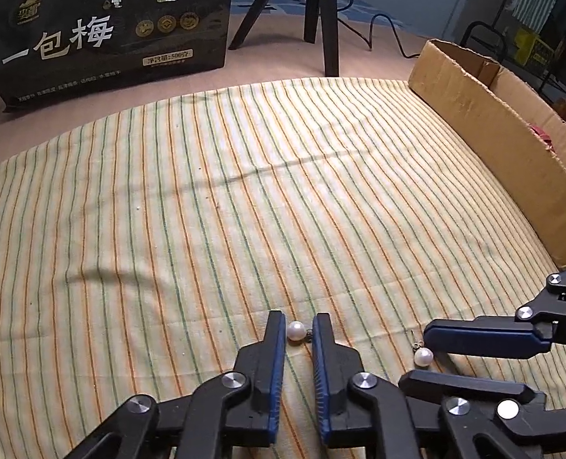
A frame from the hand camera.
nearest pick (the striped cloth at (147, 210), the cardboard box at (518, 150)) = the striped cloth
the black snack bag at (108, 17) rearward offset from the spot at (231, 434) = 11.8 cm
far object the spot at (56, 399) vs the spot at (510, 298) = the spot at (510, 298)
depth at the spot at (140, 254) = 13.3 cm
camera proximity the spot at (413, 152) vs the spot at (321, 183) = the spot at (321, 183)
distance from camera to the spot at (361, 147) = 20.5 cm
